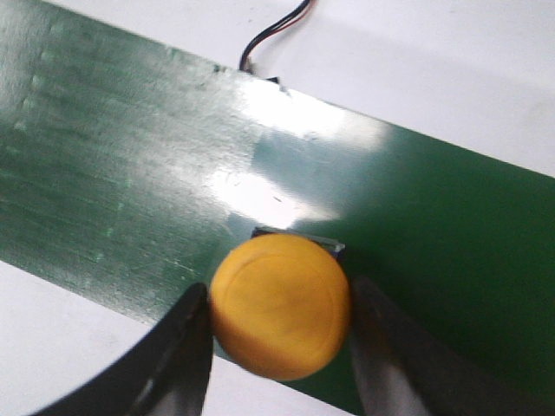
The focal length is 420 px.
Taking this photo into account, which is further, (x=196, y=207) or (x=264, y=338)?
(x=196, y=207)

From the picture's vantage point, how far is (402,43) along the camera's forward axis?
0.296 metres

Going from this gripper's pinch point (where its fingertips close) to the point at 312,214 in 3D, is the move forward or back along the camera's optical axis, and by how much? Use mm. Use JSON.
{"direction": "forward", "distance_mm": 107}

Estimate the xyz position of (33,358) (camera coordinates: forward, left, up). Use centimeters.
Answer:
(30.1, 17.4, -11.2)

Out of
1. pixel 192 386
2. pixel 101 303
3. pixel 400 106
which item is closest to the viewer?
pixel 192 386

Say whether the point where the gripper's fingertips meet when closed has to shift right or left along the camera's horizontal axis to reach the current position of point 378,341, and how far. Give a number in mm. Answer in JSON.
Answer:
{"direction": "right", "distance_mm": 19}

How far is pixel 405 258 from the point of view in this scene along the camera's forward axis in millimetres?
217

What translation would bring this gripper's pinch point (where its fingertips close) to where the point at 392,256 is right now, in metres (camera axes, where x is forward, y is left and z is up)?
(0.101, -0.057, 0.002)

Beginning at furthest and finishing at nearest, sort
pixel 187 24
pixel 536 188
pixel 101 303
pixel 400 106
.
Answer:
1. pixel 187 24
2. pixel 400 106
3. pixel 101 303
4. pixel 536 188

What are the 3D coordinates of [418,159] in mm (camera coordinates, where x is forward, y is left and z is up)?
(219, -71, 20)

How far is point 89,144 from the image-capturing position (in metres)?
0.240

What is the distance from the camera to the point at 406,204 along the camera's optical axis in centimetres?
21.9

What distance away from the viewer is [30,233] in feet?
0.777

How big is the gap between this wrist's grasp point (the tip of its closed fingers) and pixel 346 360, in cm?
11.8

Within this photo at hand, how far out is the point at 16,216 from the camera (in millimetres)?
238

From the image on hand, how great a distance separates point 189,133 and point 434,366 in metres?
0.191

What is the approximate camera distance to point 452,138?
11.30 inches

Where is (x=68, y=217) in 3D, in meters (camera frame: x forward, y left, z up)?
(0.238, 0.118, -0.011)

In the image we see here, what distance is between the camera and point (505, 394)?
0.064m

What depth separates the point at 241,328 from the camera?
0.102m

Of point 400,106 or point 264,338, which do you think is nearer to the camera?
point 264,338

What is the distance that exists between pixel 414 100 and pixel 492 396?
0.255m

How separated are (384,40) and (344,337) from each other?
24.7 cm

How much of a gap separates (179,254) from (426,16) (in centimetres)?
22.9

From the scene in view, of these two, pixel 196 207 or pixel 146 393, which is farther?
pixel 196 207

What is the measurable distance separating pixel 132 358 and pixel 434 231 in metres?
0.174

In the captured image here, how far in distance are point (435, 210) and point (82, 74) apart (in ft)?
0.678
